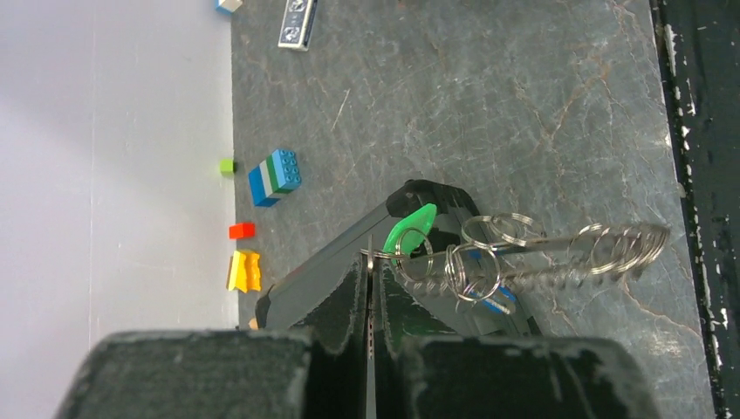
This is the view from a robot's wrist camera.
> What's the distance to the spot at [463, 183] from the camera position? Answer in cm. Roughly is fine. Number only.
44
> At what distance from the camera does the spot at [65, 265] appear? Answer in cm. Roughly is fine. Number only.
57
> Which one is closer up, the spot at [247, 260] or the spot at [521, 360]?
spot at [521, 360]
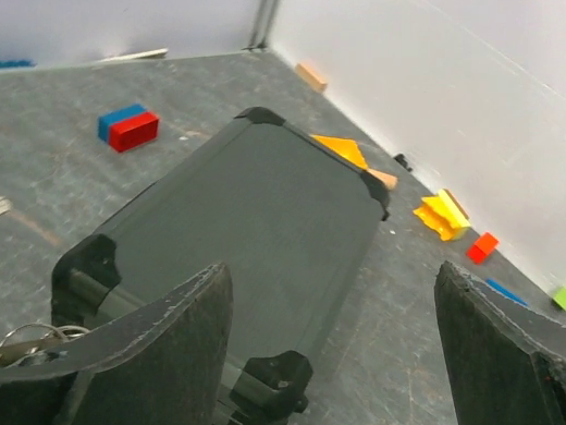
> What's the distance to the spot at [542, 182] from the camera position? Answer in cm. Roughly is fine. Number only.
66
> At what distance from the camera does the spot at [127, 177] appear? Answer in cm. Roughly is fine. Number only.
59
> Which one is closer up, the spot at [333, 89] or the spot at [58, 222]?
spot at [58, 222]
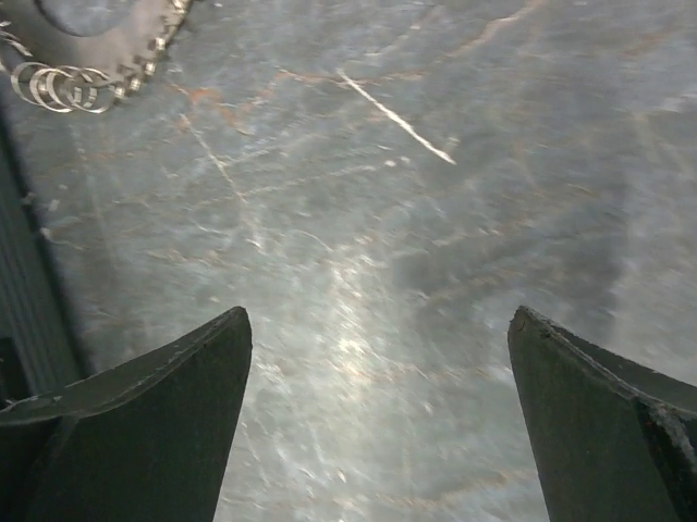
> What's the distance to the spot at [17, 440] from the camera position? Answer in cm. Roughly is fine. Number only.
6
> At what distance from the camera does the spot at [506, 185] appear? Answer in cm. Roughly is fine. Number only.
19
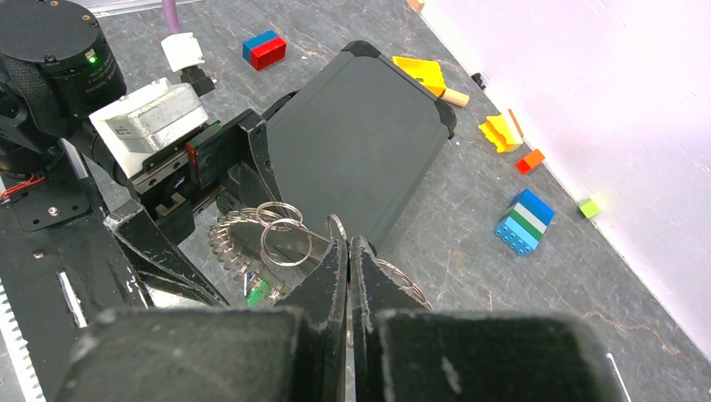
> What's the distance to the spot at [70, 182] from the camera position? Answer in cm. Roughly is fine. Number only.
45
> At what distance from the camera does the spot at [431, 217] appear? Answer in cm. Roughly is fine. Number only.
59
